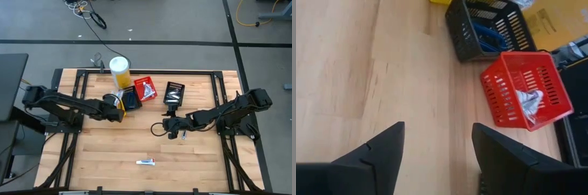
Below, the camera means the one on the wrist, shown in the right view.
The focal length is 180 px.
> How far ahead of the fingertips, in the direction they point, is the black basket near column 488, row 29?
About 23.4 cm along the axis.
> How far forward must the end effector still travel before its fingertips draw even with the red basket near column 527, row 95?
Something like 17.8 cm.
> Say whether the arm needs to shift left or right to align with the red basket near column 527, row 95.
I'm going with right.
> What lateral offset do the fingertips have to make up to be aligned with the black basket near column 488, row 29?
I'd say 10.0 cm right.
